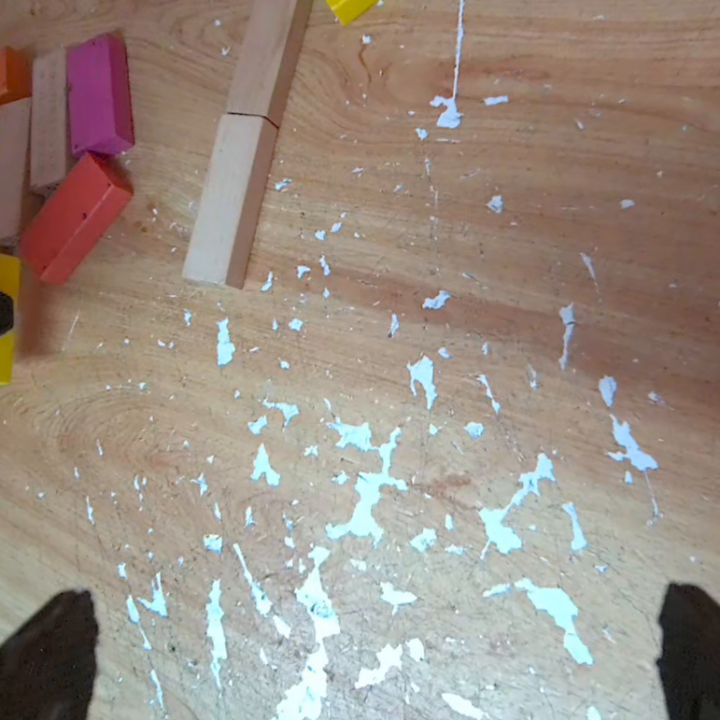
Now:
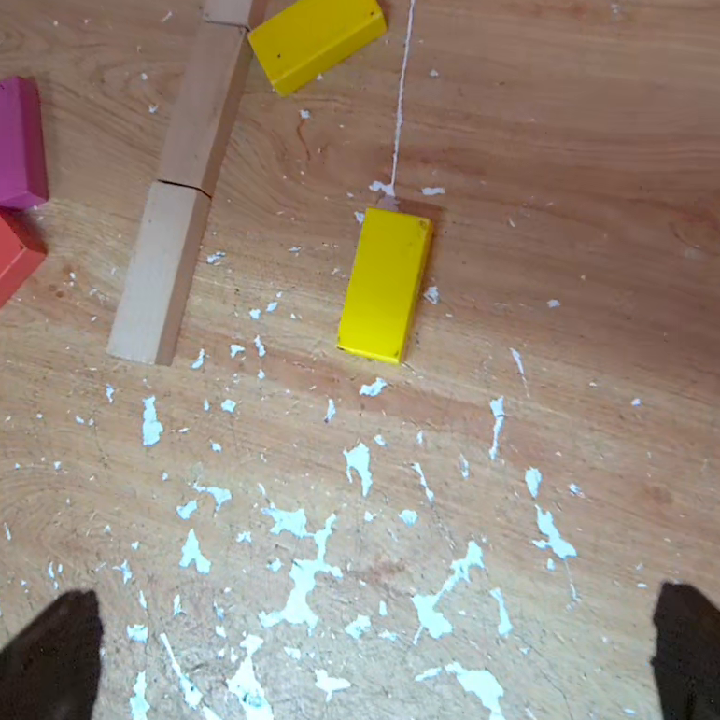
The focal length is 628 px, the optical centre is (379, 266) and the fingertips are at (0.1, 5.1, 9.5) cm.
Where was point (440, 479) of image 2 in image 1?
[506, 390]
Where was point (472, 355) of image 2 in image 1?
[540, 262]
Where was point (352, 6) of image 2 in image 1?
out of view
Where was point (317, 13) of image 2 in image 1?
out of view
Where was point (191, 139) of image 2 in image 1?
[258, 71]
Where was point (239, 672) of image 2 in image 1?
[307, 583]
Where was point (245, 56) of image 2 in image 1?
out of view
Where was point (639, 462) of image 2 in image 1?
out of view
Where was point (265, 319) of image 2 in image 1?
[330, 240]
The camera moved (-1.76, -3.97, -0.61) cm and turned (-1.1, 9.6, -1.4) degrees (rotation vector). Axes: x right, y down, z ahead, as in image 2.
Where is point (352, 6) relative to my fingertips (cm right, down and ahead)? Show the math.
Same point in image 1: out of view, so can't triangulate
Depth by eye ≈ 28.9 cm
Right of the camera ≈ -1.3 cm
Down from the camera ≈ -11.2 cm
From the fingertips = (right, down, depth) - fingertips = (-1.3, -11.2, 28.9) - (0.1, 5.1, 9.5) = (-1.4, -16.3, 19.4) cm
Between the fingers? no
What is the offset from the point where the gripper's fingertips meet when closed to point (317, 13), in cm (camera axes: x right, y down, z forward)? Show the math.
Same point in image 1: out of view, so can't triangulate
Depth by eye ≈ 29.2 cm
Right of the camera ≈ -2.9 cm
Down from the camera ≈ -10.9 cm
From the fingertips = (right, down, depth) - fingertips = (-2.9, -10.9, 29.2) - (0.1, 5.1, 9.5) = (-3.0, -16.0, 19.7) cm
Between the fingers? no
